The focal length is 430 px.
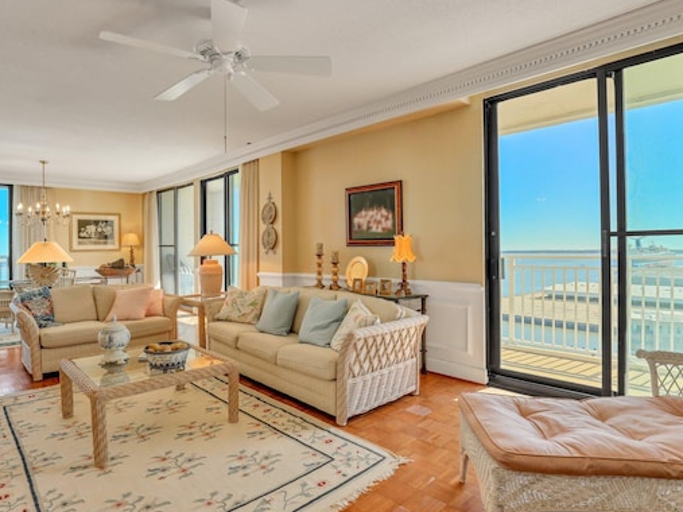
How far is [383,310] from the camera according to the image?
3552 millimetres

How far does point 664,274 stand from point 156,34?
4.04 m

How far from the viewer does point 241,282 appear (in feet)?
20.8

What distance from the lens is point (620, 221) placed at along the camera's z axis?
3.29 m

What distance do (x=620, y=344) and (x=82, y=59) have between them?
452 centimetres

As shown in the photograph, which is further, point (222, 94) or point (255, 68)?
point (222, 94)

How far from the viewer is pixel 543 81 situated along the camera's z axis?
11.9 ft

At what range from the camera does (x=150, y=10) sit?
2.47 meters

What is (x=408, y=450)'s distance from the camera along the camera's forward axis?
265 cm

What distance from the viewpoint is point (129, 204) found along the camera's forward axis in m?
9.23

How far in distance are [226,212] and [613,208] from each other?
539cm

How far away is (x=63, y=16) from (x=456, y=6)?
240 centimetres

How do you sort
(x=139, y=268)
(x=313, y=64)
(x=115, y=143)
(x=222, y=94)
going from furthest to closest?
1. (x=139, y=268)
2. (x=115, y=143)
3. (x=222, y=94)
4. (x=313, y=64)

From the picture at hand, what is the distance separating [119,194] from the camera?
907cm

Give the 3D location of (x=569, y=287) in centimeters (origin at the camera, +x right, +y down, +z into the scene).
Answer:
(241, 33, 479)

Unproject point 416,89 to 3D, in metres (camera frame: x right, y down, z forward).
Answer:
(0.69, -1.55, 4.03)

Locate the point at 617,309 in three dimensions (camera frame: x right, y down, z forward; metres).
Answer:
(2.00, 0.39, 3.30)

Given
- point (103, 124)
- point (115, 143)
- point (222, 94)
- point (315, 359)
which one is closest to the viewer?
point (315, 359)

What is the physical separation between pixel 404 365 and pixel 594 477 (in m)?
1.90

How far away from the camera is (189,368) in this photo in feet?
9.22

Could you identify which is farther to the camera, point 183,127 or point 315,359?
point 183,127

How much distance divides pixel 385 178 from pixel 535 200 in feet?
4.85
